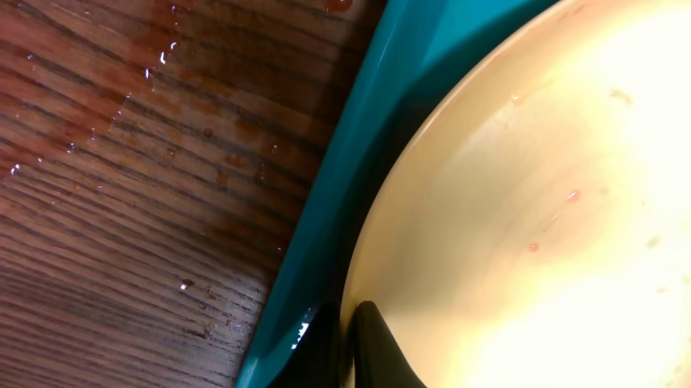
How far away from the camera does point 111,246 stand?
100mm

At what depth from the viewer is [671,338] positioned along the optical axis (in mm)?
117

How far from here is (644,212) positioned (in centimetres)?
10.4

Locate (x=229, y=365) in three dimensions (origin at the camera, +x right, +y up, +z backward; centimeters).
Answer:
(-3.8, -5.4, -11.1)

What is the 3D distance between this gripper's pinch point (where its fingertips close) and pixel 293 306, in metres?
0.02

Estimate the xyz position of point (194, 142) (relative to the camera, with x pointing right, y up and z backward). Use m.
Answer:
(-0.041, 0.014, -0.094)

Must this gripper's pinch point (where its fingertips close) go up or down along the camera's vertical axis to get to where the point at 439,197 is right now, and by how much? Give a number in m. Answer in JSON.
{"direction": "up", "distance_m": 0.033}

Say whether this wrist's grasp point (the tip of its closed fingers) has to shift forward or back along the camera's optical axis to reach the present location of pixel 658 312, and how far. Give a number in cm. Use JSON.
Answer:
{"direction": "forward", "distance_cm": 2.0}

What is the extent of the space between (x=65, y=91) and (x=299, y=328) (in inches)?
3.59

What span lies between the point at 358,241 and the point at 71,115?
0.272 feet

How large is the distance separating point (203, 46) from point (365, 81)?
42 millimetres

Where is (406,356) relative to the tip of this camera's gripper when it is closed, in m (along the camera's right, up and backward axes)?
(0.020, -0.017, -0.015)

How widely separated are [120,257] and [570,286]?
137 mm

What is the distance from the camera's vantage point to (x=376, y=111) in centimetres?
9.3

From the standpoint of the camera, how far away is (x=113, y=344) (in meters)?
0.11

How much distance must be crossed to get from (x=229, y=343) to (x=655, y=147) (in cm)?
13.9

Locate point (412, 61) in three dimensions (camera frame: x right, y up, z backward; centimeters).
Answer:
(1.7, 3.5, -9.1)

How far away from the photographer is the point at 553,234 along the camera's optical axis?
104 millimetres

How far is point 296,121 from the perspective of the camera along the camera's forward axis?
3.70 inches

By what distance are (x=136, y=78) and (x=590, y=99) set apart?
0.12m

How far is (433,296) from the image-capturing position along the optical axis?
0.11m

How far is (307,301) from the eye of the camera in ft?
0.35
